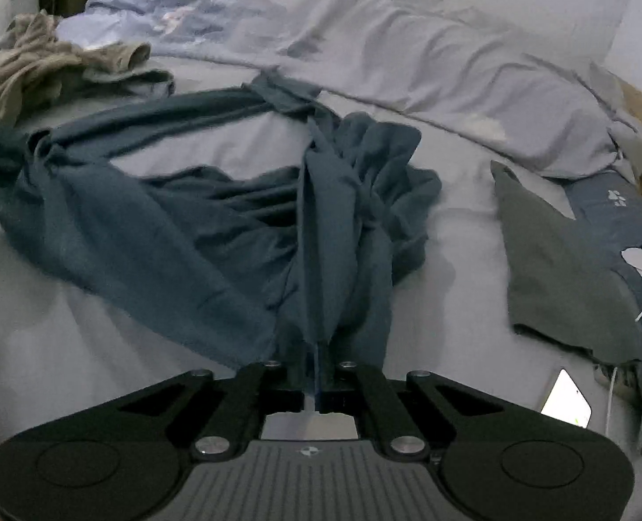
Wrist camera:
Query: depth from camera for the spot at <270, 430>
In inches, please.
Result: The spot at <270, 430> sits about 7.4 in away.
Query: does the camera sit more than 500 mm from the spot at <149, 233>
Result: no
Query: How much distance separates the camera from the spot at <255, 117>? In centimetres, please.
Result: Close to 41.9 cm.
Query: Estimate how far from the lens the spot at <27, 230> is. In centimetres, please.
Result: That's 19.6 cm.
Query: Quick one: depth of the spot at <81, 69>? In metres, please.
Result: 0.356 m or so.
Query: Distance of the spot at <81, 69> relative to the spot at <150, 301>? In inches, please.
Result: My estimate is 17.7 in.
